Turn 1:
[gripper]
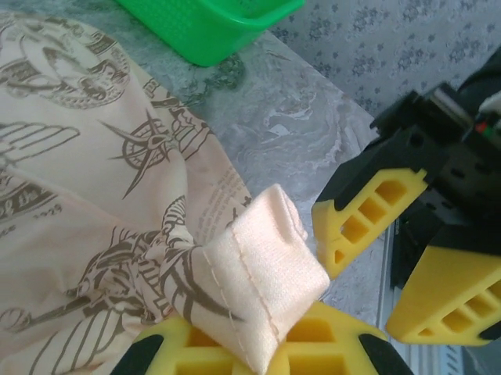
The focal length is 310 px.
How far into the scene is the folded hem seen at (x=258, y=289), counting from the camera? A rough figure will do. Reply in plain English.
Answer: Approximately 60 millimetres.
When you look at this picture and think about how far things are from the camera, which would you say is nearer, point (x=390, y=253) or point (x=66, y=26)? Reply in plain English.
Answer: Point (x=66, y=26), it seems.
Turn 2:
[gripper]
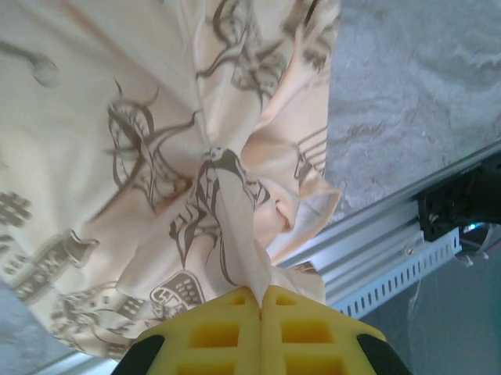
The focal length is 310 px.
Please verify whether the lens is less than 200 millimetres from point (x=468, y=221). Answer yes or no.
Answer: no
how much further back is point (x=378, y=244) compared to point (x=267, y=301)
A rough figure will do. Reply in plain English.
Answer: Around 282 millimetres deeper.
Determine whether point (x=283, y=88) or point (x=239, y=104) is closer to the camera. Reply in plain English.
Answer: Point (x=239, y=104) is nearer the lens.
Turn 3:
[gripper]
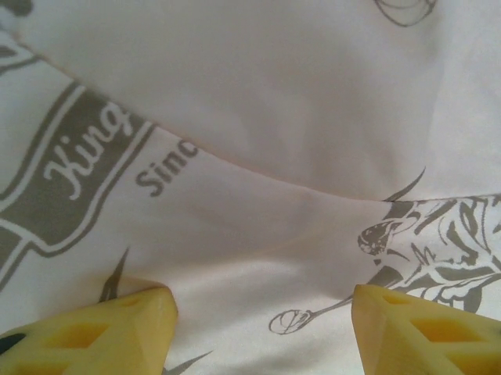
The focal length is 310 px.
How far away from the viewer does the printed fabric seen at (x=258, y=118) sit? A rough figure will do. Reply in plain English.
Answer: The camera is 86 millimetres from the printed fabric seen at (x=258, y=118).
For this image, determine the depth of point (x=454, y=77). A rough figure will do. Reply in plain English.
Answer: Roughly 98 millimetres.
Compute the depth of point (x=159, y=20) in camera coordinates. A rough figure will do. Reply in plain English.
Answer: Somewhere near 75 millimetres.
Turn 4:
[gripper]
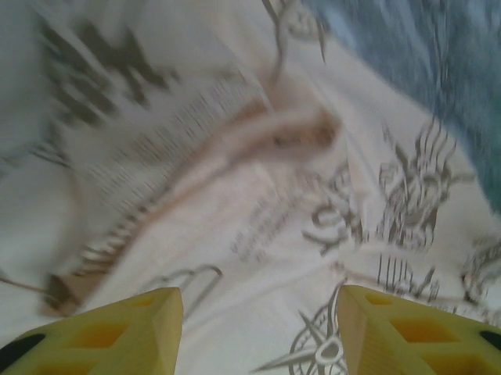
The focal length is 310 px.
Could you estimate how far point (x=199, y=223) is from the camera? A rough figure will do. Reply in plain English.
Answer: Approximately 140 millimetres.
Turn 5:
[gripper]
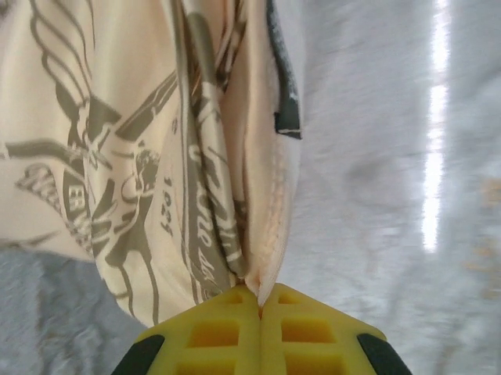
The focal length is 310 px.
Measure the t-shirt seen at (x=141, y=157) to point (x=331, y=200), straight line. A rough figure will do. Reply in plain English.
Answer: About 105 millimetres apart.
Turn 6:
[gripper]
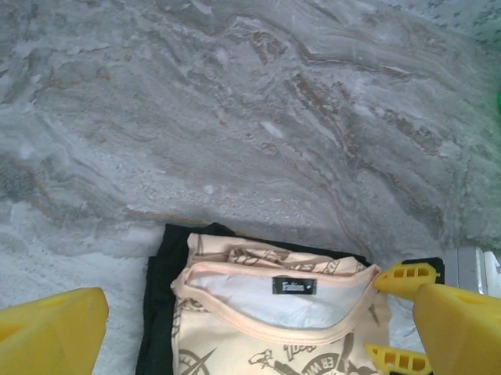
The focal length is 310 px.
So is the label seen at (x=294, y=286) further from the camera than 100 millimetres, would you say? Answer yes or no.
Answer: yes
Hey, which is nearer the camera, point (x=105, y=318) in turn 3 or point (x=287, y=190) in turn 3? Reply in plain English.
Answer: The nearer one is point (x=105, y=318) in turn 3.
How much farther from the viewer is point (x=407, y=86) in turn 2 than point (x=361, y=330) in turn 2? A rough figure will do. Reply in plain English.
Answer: About 272 millimetres.
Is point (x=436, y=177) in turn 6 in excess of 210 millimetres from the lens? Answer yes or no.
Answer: yes
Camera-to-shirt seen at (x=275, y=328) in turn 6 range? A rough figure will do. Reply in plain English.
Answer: Looks like 277 millimetres.
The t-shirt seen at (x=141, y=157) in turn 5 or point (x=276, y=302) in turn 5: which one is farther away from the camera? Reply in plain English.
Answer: I'd go with the t-shirt seen at (x=141, y=157) in turn 5.
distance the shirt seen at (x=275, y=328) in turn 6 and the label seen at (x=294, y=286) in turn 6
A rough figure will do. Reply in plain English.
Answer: Roughly 42 millimetres in a straight line.
